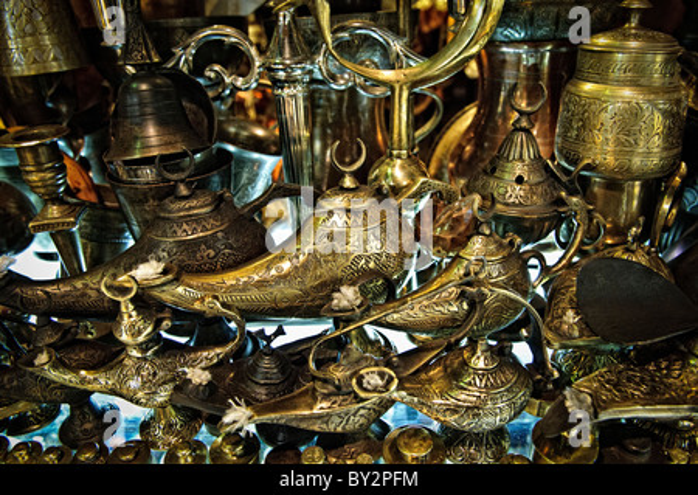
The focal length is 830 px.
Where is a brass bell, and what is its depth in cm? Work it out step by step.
Pixel: (151, 120)
Edge pixels: (118, 92), (194, 152)
Size in pixels = √((194 - 118)² + (152 - 92)²) = 97 px
Real size ≈ 9.0 cm
Distance from the camera = focal length · real size / size in pixels = 830 · 9.0 / 97 = 77.0 cm
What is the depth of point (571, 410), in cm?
60.0
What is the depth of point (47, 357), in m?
0.643
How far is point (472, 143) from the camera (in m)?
0.951
